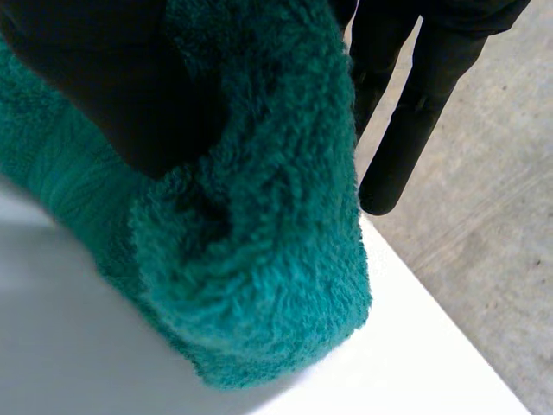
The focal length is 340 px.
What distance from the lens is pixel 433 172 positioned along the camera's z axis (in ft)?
1.980

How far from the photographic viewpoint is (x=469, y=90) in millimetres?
593

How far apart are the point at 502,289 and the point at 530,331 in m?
0.065

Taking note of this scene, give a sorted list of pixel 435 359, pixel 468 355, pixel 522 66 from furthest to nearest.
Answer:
1. pixel 522 66
2. pixel 468 355
3. pixel 435 359

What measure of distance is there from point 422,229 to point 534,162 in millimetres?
193

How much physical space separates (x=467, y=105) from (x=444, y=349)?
1.395 ft

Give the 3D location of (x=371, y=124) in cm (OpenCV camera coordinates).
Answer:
(19.9, -16.1, 68.8)

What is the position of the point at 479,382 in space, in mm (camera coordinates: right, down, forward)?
(236, 204, 387)

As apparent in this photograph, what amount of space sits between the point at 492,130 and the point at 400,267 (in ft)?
0.904

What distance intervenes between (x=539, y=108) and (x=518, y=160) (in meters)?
0.087

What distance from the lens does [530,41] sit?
0.554 meters

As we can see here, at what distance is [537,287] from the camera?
0.493 metres

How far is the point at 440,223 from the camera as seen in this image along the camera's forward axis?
0.582m

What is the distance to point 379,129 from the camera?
0.675 metres

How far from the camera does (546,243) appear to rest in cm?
49.7

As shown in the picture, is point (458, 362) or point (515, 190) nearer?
point (458, 362)

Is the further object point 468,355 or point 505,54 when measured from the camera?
point 505,54

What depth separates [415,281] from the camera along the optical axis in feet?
1.824

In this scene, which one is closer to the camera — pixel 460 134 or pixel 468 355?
pixel 468 355

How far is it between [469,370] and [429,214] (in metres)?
0.271

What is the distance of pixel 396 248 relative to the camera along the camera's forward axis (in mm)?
615

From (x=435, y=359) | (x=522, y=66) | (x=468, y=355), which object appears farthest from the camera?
(x=522, y=66)

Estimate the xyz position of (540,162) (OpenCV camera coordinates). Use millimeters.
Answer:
(410, -64, 518)
